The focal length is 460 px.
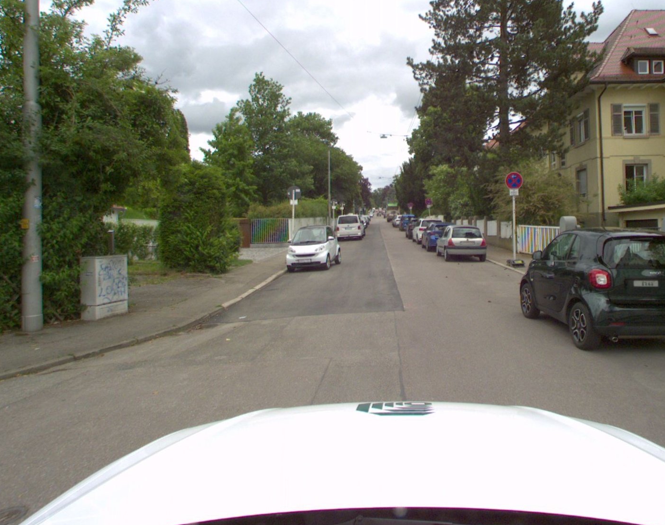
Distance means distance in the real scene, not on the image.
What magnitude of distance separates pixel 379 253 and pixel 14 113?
15559 millimetres

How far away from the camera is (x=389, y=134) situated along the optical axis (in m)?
30.3

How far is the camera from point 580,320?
220 inches

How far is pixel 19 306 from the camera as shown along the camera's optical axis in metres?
7.99

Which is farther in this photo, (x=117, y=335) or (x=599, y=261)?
(x=117, y=335)

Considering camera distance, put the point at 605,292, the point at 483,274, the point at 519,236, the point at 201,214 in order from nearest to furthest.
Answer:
the point at 605,292
the point at 483,274
the point at 201,214
the point at 519,236

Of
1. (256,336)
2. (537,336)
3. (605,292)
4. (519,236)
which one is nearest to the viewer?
(605,292)

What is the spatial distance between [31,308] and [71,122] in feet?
9.66

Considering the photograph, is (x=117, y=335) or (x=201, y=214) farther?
(x=201, y=214)

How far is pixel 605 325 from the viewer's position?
5.19 m

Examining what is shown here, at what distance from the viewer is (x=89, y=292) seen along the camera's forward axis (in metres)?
8.77

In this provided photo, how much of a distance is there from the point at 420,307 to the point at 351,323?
5.58ft

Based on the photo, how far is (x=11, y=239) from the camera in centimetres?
756

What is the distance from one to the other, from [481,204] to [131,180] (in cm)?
1999

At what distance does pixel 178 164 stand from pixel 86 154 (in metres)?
1.97

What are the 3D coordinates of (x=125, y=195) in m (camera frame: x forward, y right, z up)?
(9.76, -4.06, 1.35)

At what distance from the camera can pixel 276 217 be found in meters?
28.5

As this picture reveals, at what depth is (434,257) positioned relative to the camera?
19213mm

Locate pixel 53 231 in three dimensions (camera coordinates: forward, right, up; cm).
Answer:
(799, -439, 52)

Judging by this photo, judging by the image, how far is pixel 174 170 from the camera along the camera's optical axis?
10.5 metres

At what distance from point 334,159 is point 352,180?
13.8 ft

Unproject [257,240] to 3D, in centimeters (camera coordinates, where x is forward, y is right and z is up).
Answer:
(2867, -431, 135)

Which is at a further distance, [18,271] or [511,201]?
[511,201]
